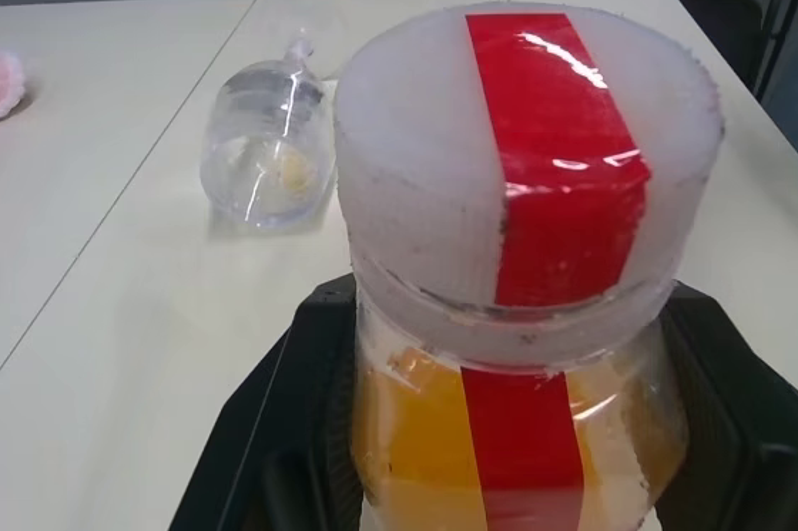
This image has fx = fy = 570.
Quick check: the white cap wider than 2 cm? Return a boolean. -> True
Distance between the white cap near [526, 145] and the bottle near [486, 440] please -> 3.2 cm
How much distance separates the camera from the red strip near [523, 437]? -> 6.1 cm
